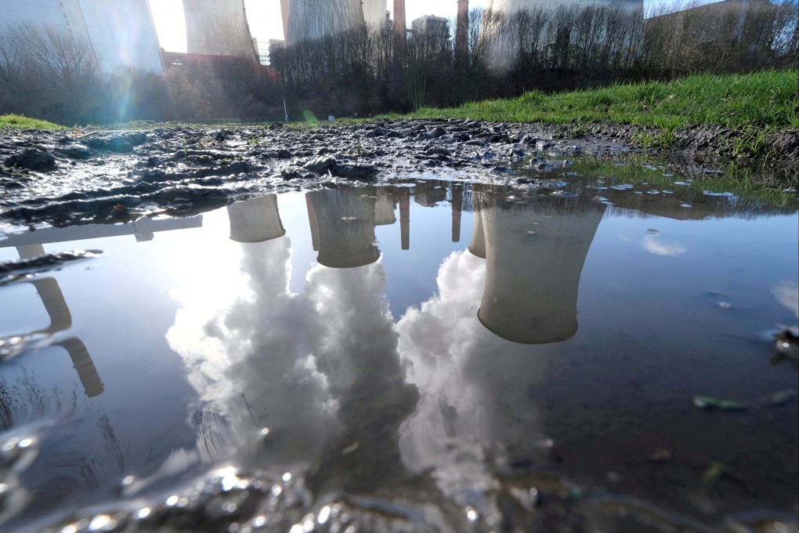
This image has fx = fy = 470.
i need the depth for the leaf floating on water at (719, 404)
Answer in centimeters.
About 42.6 centimeters.
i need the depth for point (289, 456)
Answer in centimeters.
About 39.1 centimeters.
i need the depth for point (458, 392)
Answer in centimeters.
About 45.1 centimeters.
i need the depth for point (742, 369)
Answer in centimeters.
About 46.2 centimeters.
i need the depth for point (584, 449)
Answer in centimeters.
About 39.1 centimeters.
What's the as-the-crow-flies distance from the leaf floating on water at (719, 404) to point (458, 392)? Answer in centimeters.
It comes to 23.4 centimeters.
